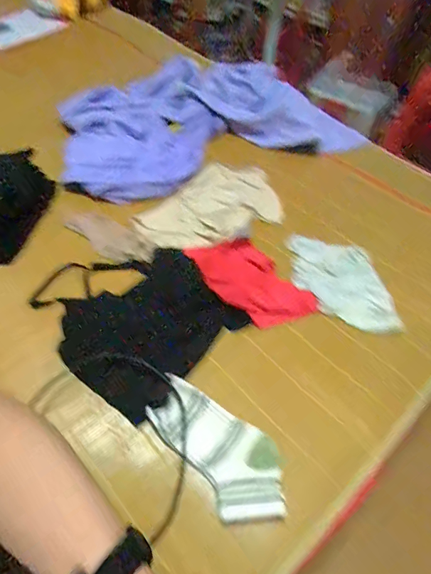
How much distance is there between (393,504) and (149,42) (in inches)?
70.30

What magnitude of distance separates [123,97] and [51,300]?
0.586 meters

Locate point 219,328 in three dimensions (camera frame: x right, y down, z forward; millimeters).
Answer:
(6, 63, 605)

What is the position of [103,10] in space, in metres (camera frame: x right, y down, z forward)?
(-0.405, -1.001, 1.435)

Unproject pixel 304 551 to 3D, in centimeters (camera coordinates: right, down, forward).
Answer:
(10.4, 31.0, 46.4)

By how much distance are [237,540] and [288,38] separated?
1.967m

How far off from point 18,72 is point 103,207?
94.6cm

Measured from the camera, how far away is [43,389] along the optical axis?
20.26 inches

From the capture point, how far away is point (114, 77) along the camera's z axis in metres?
1.598

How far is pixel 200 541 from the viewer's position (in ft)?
1.431

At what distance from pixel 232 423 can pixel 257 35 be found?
1805 millimetres

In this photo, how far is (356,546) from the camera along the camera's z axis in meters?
0.807

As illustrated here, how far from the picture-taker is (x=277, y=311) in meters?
0.617

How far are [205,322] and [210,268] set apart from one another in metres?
0.095

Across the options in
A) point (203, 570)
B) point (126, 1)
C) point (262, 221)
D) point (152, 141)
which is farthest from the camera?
point (126, 1)

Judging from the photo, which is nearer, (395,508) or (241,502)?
(241,502)

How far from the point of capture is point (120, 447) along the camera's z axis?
48.8 centimetres

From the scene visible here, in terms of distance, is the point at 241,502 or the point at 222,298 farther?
the point at 222,298

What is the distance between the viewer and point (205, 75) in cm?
100.9

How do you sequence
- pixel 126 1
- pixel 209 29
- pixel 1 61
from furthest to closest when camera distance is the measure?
pixel 209 29, pixel 126 1, pixel 1 61

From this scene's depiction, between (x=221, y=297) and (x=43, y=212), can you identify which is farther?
(x=43, y=212)

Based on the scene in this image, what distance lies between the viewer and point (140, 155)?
83.9 centimetres

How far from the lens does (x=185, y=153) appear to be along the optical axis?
0.888m
